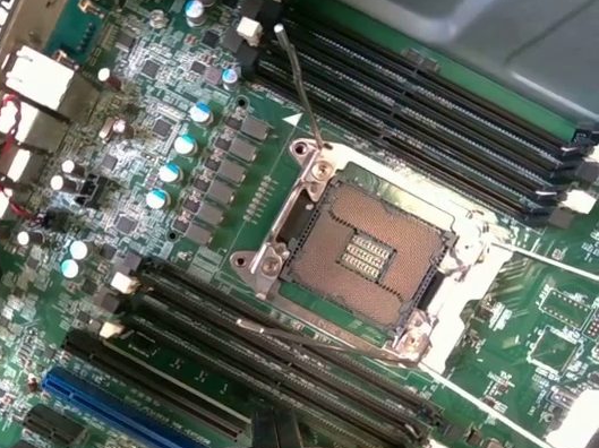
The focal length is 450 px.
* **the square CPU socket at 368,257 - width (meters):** 0.06
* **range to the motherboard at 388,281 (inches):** 8
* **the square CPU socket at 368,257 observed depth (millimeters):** 197
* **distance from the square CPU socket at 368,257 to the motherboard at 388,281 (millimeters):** 14
